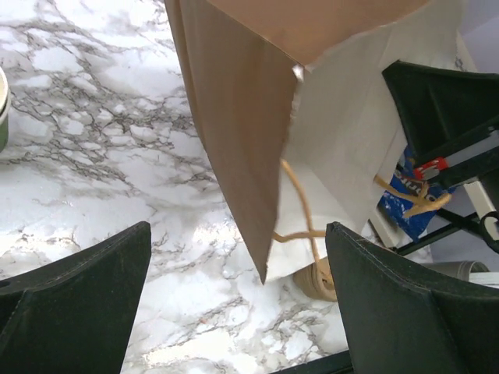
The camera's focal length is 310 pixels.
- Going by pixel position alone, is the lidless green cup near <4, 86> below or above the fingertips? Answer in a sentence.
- In the image, the lidless green cup near <4, 86> is above the fingertips.
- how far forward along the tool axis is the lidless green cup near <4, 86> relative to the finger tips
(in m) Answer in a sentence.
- The gripper's remaining advance to be level with the lidless green cup near <4, 86> is 0.162 m.
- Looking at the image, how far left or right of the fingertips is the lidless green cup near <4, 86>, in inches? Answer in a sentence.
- Lining my fingers up with the lidless green cup near <4, 86> takes a sideways move of 8.4 in left.
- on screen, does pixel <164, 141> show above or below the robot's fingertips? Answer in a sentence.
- In the image, pixel <164, 141> is above the robot's fingertips.
